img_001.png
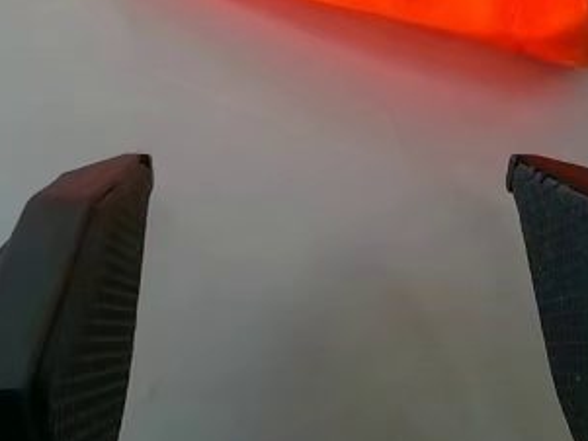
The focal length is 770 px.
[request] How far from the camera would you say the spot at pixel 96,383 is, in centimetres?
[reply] 7.4 cm
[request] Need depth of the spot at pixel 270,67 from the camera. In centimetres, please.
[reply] 14.5 cm
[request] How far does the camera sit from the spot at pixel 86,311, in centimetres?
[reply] 7.1 cm
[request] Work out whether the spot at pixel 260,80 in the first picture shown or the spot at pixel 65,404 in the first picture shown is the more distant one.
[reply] the spot at pixel 260,80 in the first picture shown
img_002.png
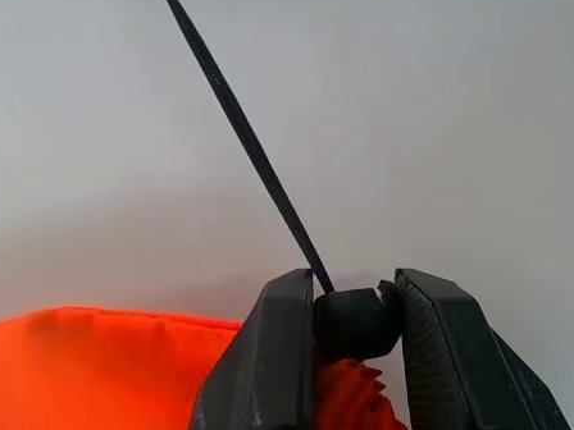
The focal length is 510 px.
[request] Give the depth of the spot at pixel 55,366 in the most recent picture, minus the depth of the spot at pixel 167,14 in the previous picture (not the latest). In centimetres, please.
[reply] -6.1 cm
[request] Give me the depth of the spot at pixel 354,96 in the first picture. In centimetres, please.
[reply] 14.0 cm
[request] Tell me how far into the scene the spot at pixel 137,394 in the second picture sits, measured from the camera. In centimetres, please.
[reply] 9.0 cm
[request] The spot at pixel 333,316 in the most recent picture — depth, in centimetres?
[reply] 8.9 cm
